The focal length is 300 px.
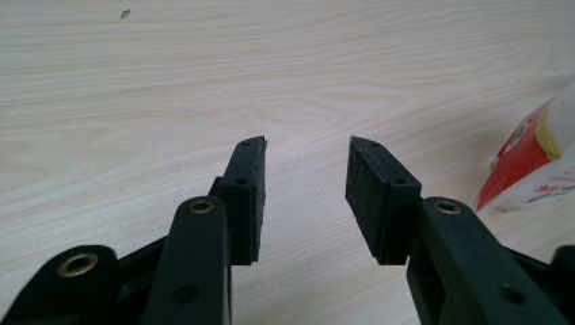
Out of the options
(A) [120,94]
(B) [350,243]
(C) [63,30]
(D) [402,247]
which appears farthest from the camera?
(C) [63,30]

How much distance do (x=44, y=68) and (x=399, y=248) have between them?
0.771ft

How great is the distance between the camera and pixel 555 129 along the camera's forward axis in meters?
0.137

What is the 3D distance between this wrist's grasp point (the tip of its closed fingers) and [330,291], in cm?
6.9

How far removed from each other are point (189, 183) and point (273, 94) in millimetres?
92

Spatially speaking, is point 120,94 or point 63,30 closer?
point 120,94

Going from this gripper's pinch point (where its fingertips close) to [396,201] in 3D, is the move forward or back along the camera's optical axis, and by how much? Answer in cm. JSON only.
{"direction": "back", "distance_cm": 3.2}

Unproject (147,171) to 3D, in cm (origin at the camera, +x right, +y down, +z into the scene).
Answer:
(-7.7, 0.5, 16.2)

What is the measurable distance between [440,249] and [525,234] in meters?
0.168

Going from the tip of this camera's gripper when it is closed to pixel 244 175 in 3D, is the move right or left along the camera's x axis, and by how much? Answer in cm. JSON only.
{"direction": "left", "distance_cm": 2.2}

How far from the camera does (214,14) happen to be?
26.0cm

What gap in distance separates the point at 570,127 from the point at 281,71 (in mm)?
174

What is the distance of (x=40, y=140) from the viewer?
0.161 metres

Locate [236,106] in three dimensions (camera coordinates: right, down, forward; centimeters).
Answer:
(-3.4, -3.9, 20.1)

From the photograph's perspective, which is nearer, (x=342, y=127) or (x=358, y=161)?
(x=358, y=161)

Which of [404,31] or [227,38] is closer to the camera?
[227,38]

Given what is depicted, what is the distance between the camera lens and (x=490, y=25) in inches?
13.77

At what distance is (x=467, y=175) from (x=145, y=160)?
20.8cm

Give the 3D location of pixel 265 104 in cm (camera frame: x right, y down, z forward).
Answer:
(-1.5, -4.0, 20.6)

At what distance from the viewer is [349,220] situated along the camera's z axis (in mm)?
167

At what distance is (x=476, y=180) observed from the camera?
20.1 centimetres

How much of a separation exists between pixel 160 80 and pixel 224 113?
52 millimetres

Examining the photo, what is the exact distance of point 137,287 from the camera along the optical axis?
2.42 inches

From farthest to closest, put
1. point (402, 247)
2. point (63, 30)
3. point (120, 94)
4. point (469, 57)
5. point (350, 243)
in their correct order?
point (469, 57), point (63, 30), point (120, 94), point (350, 243), point (402, 247)

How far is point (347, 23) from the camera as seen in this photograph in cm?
29.1

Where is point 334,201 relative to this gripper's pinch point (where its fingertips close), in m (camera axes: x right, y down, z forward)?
(0.018, 0.020, 0.060)

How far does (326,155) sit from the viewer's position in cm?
19.0
